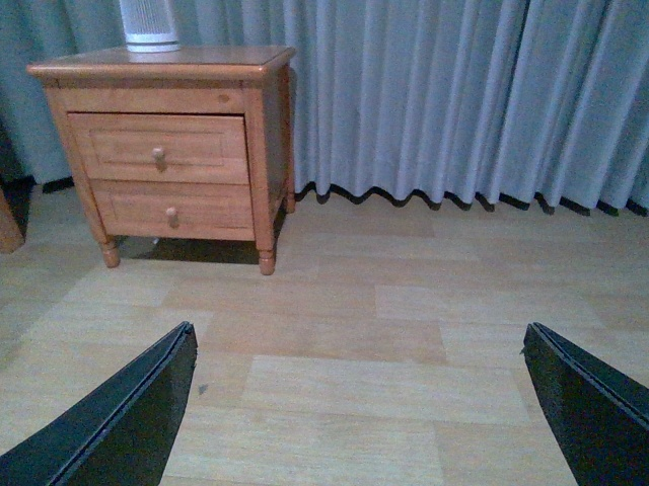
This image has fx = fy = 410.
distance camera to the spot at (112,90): 80.2 centimetres.
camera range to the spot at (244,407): 70.8 centimetres.
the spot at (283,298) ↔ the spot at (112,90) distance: 57.5 centimetres.
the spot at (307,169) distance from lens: 125.6 centimetres.
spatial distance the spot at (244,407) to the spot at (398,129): 86.4 centimetres.
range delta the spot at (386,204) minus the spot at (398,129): 20.2 centimetres.
